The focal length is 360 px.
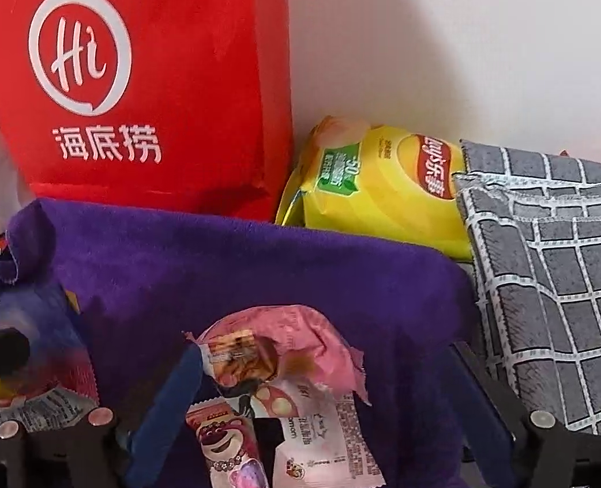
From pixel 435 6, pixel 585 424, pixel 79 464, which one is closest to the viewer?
pixel 79 464

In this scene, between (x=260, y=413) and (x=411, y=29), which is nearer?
(x=260, y=413)

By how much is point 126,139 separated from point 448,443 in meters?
0.245

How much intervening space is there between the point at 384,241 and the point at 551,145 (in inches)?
9.05

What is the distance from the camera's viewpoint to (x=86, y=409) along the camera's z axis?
5.69 inches

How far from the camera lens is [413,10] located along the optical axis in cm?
22.1

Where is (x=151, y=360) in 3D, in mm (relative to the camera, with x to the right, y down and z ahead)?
(-93, 72, 199)

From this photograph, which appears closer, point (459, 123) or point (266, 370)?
point (266, 370)

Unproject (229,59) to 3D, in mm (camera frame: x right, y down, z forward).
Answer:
(-35, -88, 150)

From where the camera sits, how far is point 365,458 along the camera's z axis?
0.150 metres

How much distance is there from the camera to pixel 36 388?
12.8 cm

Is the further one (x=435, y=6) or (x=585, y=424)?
(x=435, y=6)

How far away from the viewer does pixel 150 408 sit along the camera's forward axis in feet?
0.244

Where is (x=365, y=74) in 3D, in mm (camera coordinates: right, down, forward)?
(53, -142, 268)

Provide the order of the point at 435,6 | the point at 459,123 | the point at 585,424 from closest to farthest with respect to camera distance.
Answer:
the point at 585,424, the point at 435,6, the point at 459,123

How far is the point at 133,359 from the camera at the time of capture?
7.81 inches

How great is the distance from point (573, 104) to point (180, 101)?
13.25 inches

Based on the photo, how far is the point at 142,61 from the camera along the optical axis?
6.09 inches

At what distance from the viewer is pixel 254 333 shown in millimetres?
142

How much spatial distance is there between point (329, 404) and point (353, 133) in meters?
0.195

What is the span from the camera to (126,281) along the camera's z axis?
0.235 m

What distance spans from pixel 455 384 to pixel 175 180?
19.5 cm

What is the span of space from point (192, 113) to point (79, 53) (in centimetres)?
8.2
